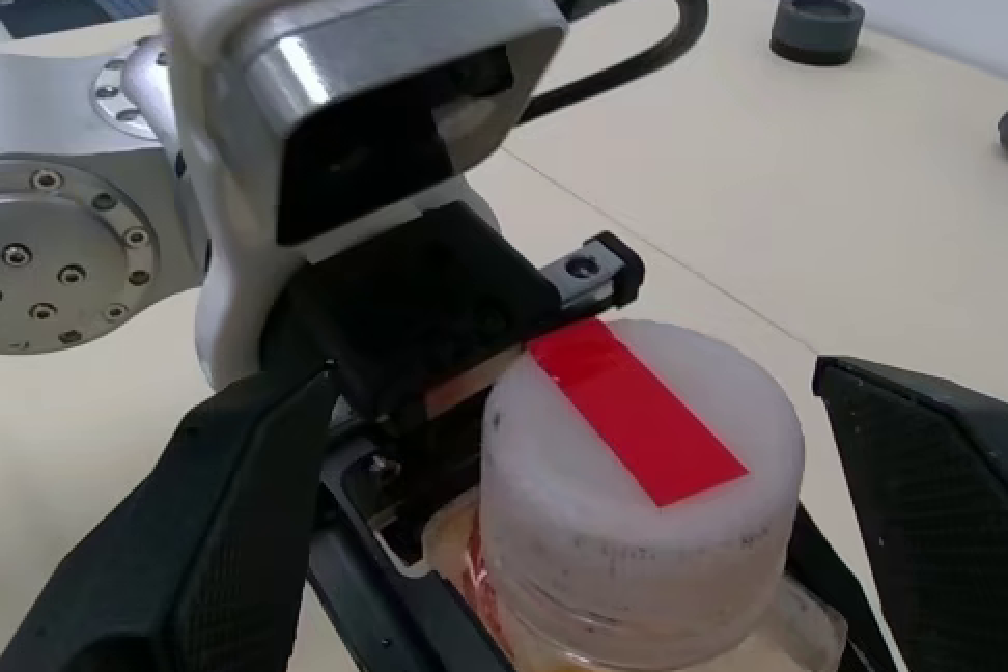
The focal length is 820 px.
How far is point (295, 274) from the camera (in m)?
0.145
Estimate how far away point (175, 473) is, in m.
0.070
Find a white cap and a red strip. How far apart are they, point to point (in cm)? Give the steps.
White cap: pixel (641, 585), depth: about 9.3 cm
Red strip: pixel (633, 409), depth: about 10.6 cm
Gap across the image: about 1.9 cm
Depth gap = 10.6 - 9.3 = 1.3 cm
Total distance = sqrt(gap across the image^2 + depth gap^2) = sqrt(1.9^2 + 1.3^2) = 2.3 cm
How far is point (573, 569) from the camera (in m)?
0.095
